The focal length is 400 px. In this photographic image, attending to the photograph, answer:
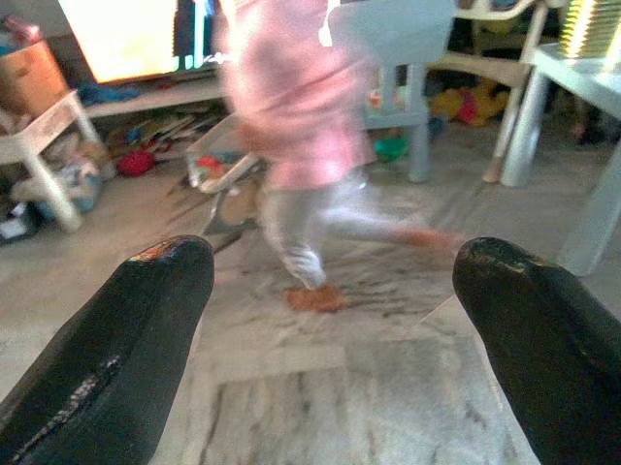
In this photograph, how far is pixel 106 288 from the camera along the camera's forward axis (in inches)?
2.79

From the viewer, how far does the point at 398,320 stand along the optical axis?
0.984 meters

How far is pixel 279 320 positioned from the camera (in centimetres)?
102.7

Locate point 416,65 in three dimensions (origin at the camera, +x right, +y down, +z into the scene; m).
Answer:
(0.317, -0.522, 1.227)

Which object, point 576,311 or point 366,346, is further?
point 366,346

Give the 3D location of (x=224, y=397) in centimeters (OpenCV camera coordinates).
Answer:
(-20.1, 36.9, 88.3)

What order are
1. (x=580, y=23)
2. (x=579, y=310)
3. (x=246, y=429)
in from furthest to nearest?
1. (x=580, y=23)
2. (x=246, y=429)
3. (x=579, y=310)

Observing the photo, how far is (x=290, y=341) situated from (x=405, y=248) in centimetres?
45.2

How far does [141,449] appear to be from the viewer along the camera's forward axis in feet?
0.223

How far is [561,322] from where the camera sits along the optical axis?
6.6 centimetres

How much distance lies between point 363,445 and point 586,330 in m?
0.824

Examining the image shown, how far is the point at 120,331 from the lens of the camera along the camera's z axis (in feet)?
0.205

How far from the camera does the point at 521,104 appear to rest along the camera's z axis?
125.0 centimetres

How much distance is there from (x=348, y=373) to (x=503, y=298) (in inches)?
34.06

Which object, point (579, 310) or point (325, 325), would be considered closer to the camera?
point (579, 310)

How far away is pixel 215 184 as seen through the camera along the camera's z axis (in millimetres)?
1224

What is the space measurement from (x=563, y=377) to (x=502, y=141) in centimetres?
144.1

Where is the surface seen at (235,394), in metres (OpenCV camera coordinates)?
(-0.177, 0.363, 0.884)

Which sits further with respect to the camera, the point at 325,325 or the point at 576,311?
the point at 325,325

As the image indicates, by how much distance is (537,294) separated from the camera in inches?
2.83

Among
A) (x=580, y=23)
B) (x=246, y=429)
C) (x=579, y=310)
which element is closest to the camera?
(x=579, y=310)

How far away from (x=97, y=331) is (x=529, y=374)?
2.98 inches
